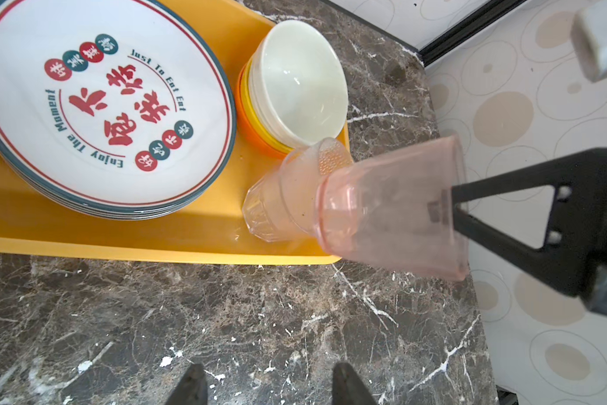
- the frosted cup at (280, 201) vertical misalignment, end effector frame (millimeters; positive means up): -23
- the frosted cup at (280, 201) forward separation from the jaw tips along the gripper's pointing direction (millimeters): 182
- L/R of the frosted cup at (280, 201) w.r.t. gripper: right
